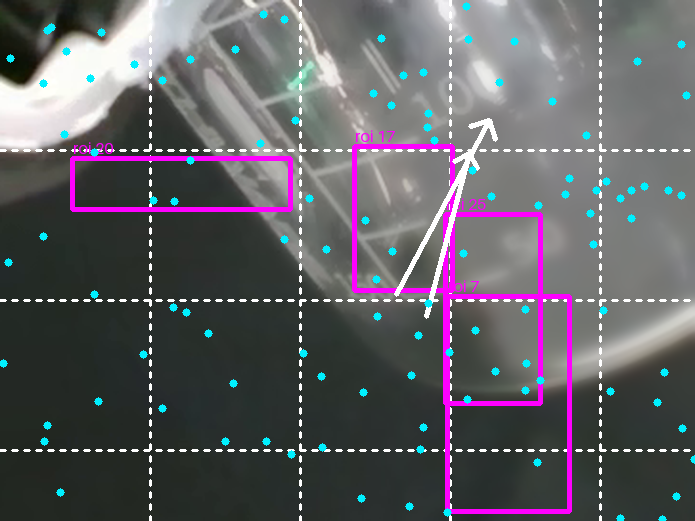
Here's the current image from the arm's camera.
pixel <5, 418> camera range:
25.0 cm
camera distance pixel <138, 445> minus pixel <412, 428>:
-4.3 cm
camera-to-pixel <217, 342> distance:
27.7 cm
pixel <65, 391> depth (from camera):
25.7 cm
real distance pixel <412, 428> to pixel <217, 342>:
6.4 cm
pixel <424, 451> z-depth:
31.4 cm
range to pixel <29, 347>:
25.2 cm
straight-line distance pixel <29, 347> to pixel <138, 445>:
3.5 cm
